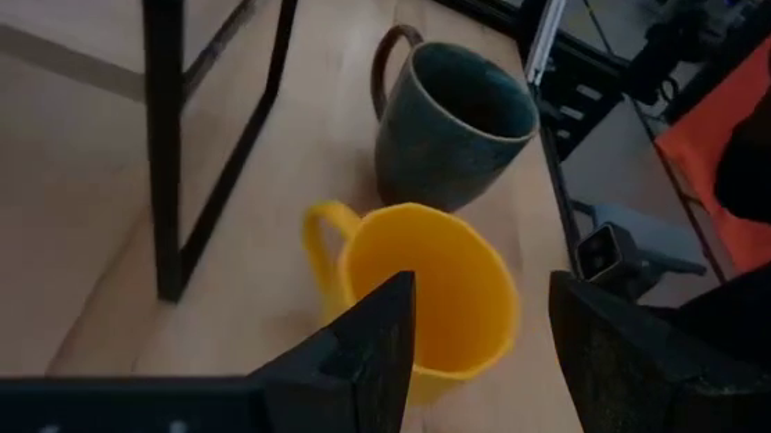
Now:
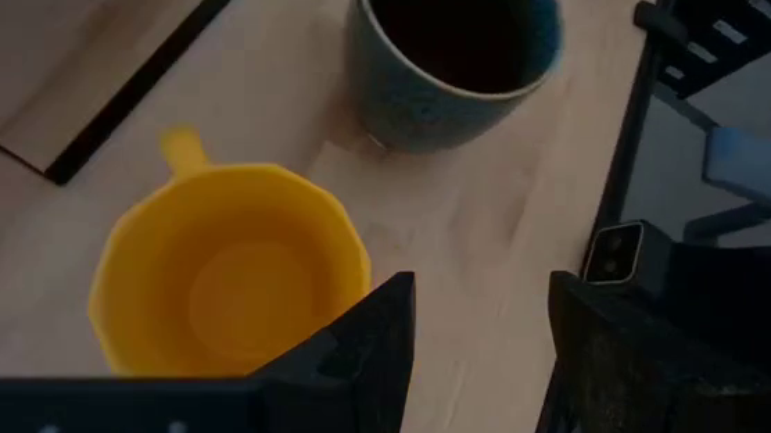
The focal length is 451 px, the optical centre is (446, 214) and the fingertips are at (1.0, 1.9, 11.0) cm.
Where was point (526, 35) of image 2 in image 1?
[505, 108]
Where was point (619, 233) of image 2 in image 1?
[594, 238]
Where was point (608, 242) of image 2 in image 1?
[589, 245]
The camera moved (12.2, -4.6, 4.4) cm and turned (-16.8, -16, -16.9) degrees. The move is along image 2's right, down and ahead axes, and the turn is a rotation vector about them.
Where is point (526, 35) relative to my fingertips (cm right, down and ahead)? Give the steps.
Match in image 1: (505, 108)
Lens distortion: small
Without the rotation = (505, 108) rotated by (16.8, 16, 16.9) degrees = (716, -15)
Parallax in x = 716 - 526 = 190 px
Pixels from centre = 716 - 446 = 270 px
Depth = (focal length * move right - pixels from centre * move ahead) / parallax = (451 * 12.2 - 270 * 4.4) / 190 = (5502.2 - 1188) / 190 = 4314.2 / 190 = 22.7 cm
Right of the camera = (x - centre x) * depth / focal length = (526 - 446) * 22.7 / 451 = 4.0 cm
Down from the camera = (y - centre y) * depth / focal length = (35 - 214) * 22.7 / 451 = -9.0 cm
From the fingertips = (right, down, depth) - fingertips = (4.0, -9.0, 22.7) - (1.0, 1.9, 11.0) = (3.0, -10.9, 11.7) cm
Between the fingers? no
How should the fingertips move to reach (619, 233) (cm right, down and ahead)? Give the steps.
Match in image 1: (594, 238)
Lens distortion: small
Without the rotation = (594, 238) rotated by (16.8, 16, 16.9) degrees = (759, 169)
Parallax in x = 759 - 619 = 140 px
Pixels from centre = 759 - 446 = 313 px
Depth = (focal length * move right - pixels from centre * move ahead) / parallax = (451 * 12.2 - 313 * 4.4) / 140 = (5502.2 - 1377.2) / 140 = 4125 / 140 = 29.5 cm
Right of the camera = (x - centre x) * depth / focal length = (619 - 446) * 29.5 / 451 = 11.3 cm
Down from the camera = (y - centre y) * depth / focal length = (233 - 214) * 29.5 / 451 = 1.2 cm
From the fingertips = (right, down, depth) - fingertips = (11.3, 1.2, 29.5) - (1.0, 1.9, 11.0) = (10.3, -0.7, 18.5) cm
Between the fingers? no
